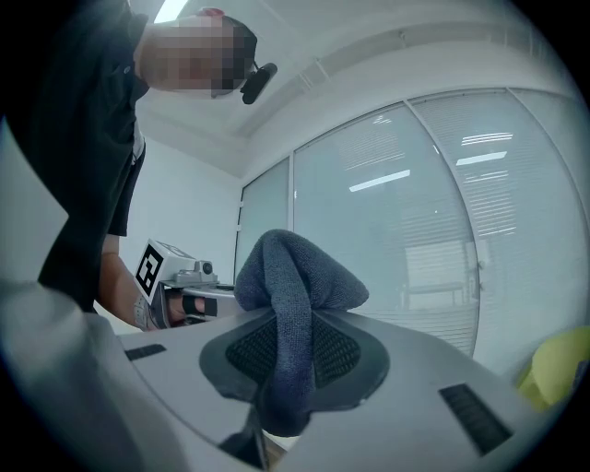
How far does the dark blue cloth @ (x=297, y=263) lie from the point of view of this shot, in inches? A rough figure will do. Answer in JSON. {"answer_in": 4}
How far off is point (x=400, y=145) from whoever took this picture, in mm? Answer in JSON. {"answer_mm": 648}
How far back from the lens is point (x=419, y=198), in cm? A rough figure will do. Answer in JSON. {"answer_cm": 56}
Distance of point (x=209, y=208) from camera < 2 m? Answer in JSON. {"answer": true}
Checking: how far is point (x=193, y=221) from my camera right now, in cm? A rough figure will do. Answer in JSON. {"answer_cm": 132}
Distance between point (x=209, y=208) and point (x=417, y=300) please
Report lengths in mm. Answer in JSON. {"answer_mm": 1969}
